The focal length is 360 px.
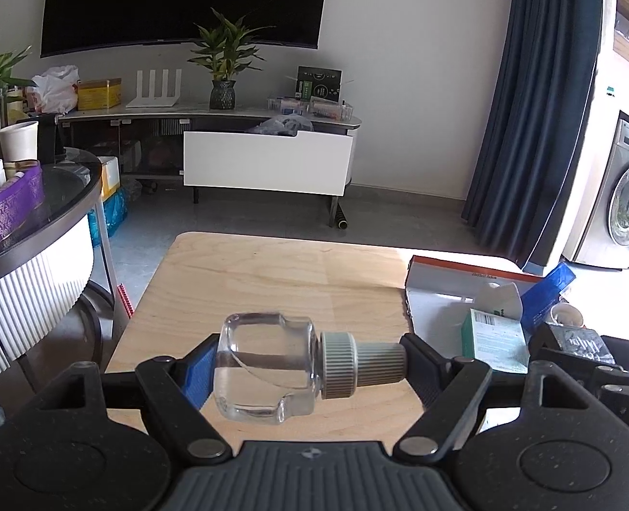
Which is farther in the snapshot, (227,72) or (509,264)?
(227,72)

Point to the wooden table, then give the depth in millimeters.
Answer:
(277,281), 450 millimeters

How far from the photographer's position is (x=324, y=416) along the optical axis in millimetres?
285

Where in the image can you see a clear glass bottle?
(267, 365)

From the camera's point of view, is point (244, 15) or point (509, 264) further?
point (244, 15)

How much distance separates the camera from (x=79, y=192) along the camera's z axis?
0.489 m

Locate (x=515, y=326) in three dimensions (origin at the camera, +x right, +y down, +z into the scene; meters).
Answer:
(0.231, 0.081, 0.362)

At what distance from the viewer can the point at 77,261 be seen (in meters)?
0.562

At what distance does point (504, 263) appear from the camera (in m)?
0.570

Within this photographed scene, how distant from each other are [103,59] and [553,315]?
73.50 inches

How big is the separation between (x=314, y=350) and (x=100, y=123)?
1496 millimetres

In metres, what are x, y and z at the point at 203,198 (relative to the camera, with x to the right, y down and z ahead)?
(-0.505, -0.258, 1.569)

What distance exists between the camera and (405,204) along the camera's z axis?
5.925 ft

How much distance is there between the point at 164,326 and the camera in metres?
0.350

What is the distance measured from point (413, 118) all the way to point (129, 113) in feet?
4.119

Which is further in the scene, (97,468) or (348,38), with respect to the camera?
(348,38)

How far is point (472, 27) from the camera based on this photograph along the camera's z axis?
1.318m

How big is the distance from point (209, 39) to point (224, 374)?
1397mm

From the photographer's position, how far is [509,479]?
45 millimetres
